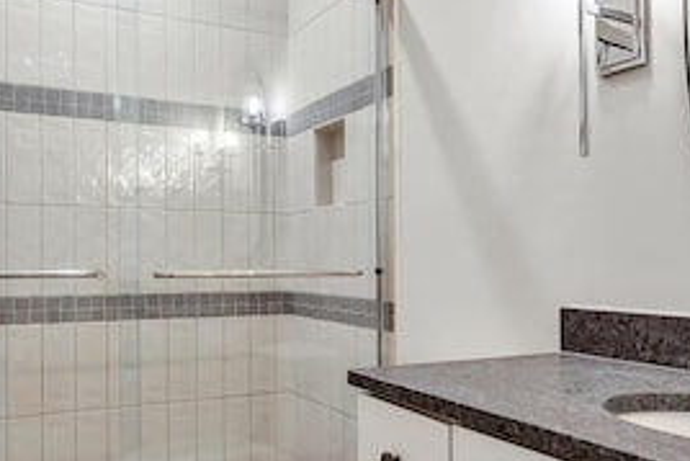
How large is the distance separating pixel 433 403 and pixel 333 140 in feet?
5.16

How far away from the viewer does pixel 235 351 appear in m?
2.62

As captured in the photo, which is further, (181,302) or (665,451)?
(181,302)

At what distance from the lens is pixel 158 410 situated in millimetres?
2505

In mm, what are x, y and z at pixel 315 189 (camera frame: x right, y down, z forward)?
(-94, -135, 2544)

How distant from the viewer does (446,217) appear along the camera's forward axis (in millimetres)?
2001

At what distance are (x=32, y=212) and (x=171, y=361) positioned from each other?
662 millimetres

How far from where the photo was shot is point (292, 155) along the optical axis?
2583mm

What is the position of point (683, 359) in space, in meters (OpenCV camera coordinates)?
(0.61, 0.23, 1.27)

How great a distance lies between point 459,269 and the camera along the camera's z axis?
76.4 inches

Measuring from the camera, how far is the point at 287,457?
2.58 metres

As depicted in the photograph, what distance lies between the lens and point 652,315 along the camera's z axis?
1343mm

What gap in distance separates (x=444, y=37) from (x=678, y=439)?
1461 mm

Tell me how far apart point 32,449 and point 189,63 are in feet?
4.50

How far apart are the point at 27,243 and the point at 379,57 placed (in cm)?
128

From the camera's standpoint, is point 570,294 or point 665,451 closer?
point 665,451

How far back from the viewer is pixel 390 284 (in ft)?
7.47

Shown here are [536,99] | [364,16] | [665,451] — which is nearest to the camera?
[665,451]

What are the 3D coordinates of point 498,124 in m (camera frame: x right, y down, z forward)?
(0.38, -0.25, 1.79)

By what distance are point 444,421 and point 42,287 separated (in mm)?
1773

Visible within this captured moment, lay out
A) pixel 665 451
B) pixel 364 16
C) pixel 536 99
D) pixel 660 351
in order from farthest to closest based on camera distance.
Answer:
pixel 364 16
pixel 536 99
pixel 660 351
pixel 665 451

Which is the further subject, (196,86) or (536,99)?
(196,86)

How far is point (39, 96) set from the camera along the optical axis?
2.48 metres
